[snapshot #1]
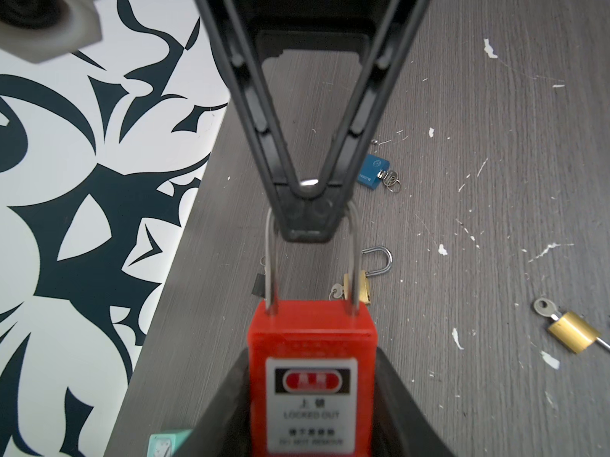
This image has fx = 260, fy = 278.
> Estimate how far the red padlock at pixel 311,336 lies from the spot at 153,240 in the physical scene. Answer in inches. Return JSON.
{"answer_in": 23.4}
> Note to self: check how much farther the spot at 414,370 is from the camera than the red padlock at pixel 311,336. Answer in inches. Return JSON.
{"answer_in": 6.3}
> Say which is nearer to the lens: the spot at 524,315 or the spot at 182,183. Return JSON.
{"answer": "spot at 524,315"}
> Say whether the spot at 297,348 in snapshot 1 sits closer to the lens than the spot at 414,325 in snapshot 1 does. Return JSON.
{"answer": true}
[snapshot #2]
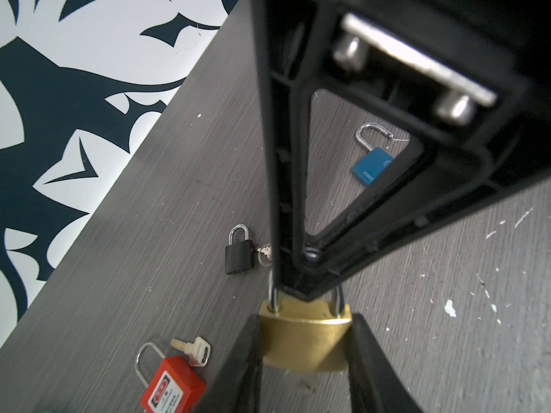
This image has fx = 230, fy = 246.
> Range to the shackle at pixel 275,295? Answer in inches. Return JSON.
{"answer_in": 3.5}
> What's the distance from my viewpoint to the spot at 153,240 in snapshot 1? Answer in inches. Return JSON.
{"answer_in": 22.4}
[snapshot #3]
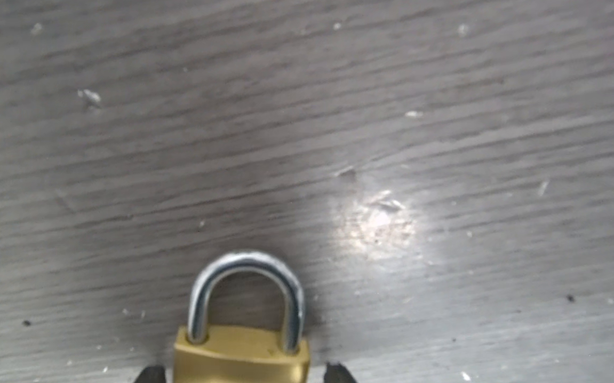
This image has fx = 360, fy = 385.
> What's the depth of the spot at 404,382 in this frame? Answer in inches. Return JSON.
{"answer_in": 4.4}
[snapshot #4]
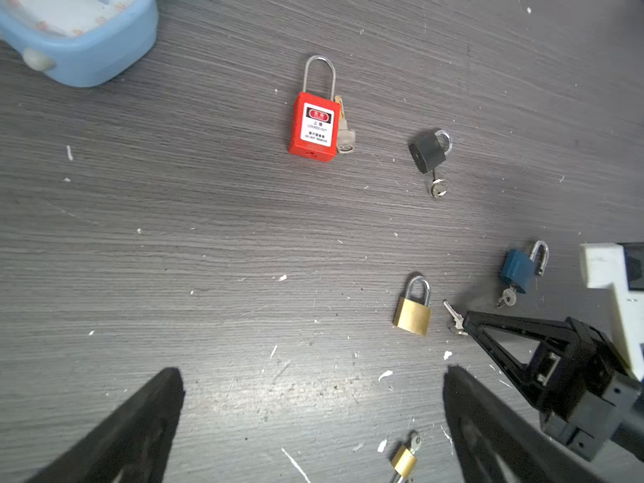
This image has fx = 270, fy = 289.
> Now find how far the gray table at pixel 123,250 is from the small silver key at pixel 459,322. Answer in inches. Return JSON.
{"answer_in": 12.6}
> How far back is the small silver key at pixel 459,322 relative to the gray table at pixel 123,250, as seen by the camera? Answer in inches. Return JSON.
{"answer_in": 4.2}
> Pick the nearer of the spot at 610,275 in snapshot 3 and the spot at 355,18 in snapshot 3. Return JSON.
{"answer": "spot at 355,18 in snapshot 3"}
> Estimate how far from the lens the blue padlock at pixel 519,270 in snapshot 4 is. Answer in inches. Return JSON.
{"answer_in": 12.4}
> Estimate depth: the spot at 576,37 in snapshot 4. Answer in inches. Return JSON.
{"answer_in": 15.6}
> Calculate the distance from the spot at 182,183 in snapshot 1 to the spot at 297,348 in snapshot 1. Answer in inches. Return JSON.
{"answer_in": 24.7}
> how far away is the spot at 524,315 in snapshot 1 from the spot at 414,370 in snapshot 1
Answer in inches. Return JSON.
{"answer_in": 4.0}
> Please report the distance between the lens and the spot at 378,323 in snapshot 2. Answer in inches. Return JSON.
{"answer_in": 7.3}
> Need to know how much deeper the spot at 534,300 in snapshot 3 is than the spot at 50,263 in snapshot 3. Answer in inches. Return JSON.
{"answer_in": 1.1}
